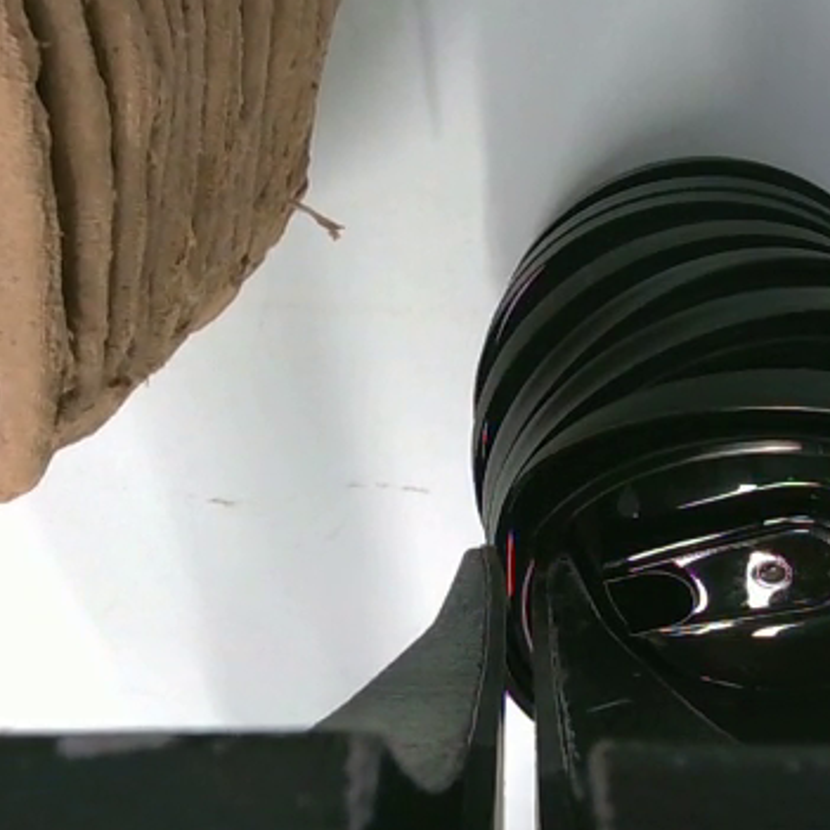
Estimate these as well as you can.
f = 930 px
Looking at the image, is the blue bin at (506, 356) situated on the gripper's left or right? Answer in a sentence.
I can't tell, because I don't see any blue bin.
Does this frame include the black lids? True or false?
true
